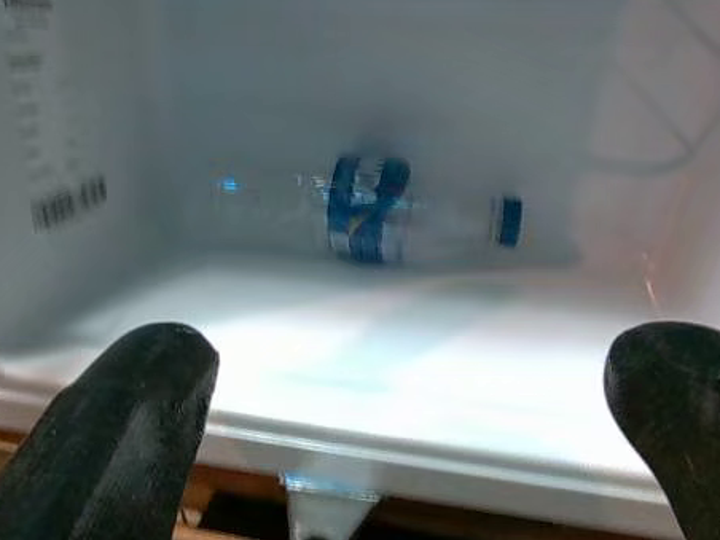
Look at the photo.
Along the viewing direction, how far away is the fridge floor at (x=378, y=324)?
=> roughly 0.348 m
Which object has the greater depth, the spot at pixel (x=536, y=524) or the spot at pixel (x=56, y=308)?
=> the spot at pixel (x=56, y=308)
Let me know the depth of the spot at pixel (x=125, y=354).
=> roughly 0.082 m
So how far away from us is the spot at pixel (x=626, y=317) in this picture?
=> roughly 0.358 m
